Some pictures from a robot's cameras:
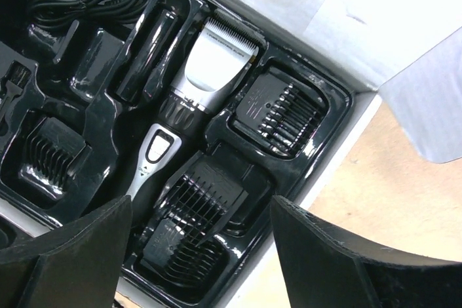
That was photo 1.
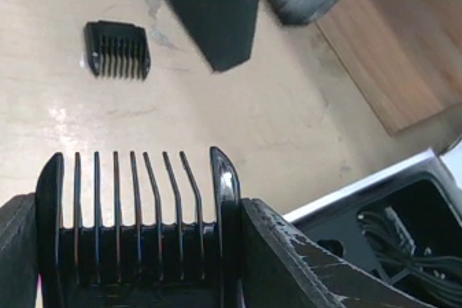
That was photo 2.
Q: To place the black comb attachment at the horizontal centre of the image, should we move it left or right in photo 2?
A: right
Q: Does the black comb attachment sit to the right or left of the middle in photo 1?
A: left
